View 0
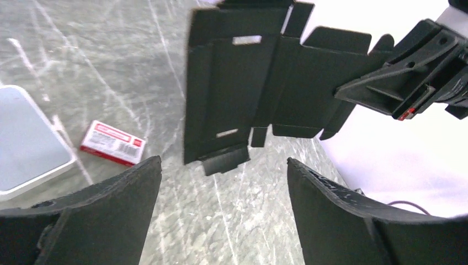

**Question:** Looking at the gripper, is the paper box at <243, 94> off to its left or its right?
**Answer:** right

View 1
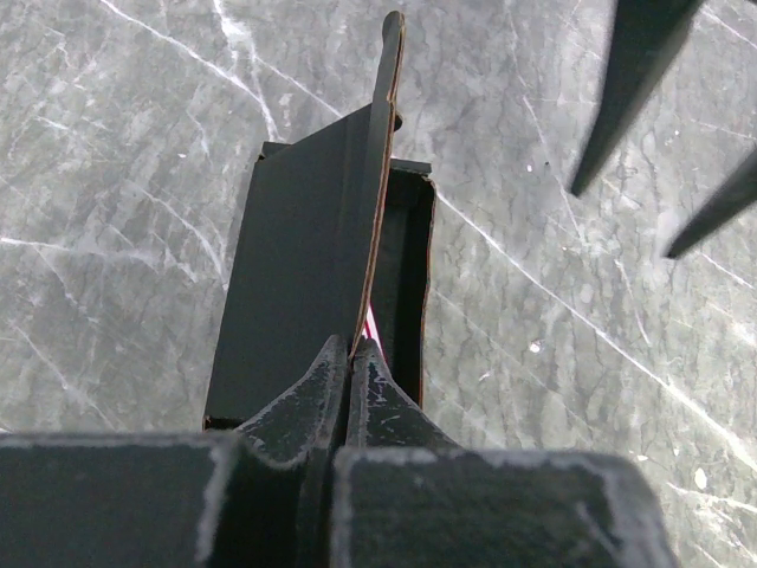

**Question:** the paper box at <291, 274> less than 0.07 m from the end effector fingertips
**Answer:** Yes

